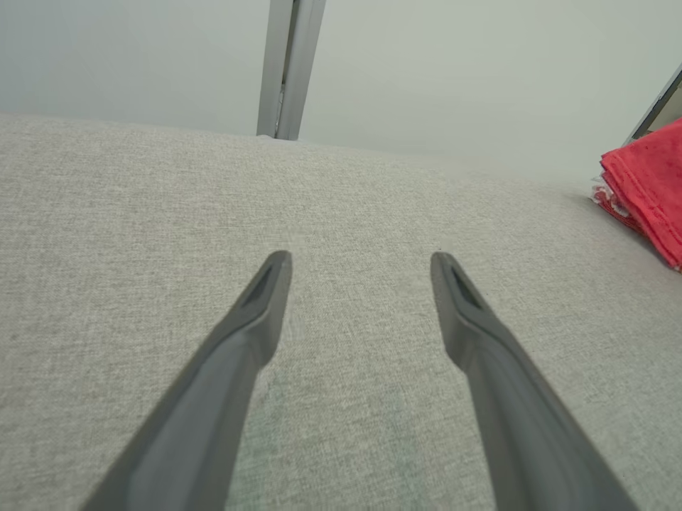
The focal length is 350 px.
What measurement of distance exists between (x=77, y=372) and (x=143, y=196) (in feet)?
0.358

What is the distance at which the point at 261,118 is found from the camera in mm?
584

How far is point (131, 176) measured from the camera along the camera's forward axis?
211 millimetres

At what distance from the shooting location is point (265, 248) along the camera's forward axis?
19.0 cm

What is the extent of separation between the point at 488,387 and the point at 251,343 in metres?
0.050

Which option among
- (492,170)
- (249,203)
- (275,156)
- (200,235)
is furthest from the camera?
(492,170)

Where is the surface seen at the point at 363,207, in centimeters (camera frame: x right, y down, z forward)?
(1.7, -3.5, 24.7)

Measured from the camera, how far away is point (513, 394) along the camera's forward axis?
63 mm

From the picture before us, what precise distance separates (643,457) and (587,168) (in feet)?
3.478

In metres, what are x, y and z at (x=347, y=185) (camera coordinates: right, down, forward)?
(0.006, -0.055, 0.269)

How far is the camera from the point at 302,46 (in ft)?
1.739

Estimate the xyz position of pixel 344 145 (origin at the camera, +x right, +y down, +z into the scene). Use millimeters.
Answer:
(9, -216, 667)

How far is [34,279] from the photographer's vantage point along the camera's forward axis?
14.2 cm

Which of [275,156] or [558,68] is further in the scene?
[558,68]

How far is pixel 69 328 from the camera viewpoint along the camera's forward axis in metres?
0.131

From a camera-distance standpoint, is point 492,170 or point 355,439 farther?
point 492,170

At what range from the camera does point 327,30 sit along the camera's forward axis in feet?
1.724

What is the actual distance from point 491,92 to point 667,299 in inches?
22.63

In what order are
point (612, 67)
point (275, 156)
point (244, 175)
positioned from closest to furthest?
point (244, 175)
point (275, 156)
point (612, 67)

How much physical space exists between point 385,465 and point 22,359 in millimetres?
132

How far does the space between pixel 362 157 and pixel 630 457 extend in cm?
28.6

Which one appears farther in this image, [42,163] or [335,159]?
[335,159]

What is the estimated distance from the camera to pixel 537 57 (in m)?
0.674
